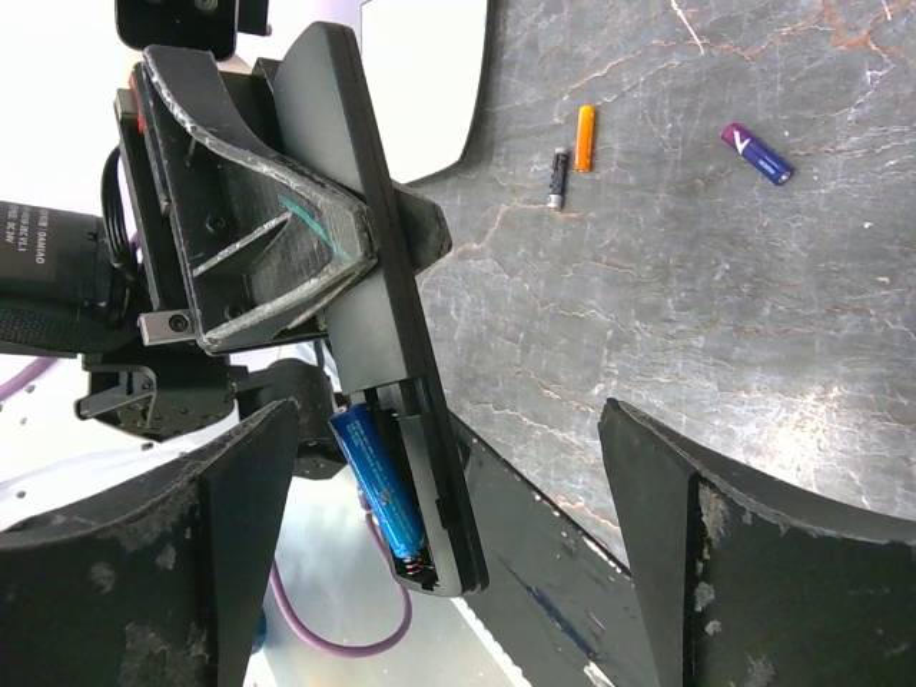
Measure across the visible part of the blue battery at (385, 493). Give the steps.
Physical size ≈ 4.2 cm
Edges: (346, 411), (415, 556)
Apparent size = √((415 - 346)² + (556 - 411)²) = 161 px
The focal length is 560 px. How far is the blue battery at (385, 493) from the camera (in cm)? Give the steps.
Distance = focal length · physical size / apparent size = 560 · 4.2 / 161 = 14.6 cm
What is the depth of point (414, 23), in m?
0.534
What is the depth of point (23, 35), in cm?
49.8
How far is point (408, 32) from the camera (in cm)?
54.2
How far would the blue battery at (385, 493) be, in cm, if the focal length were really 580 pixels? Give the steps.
Distance = focal length · physical size / apparent size = 580 · 4.2 / 161 = 15.1 cm
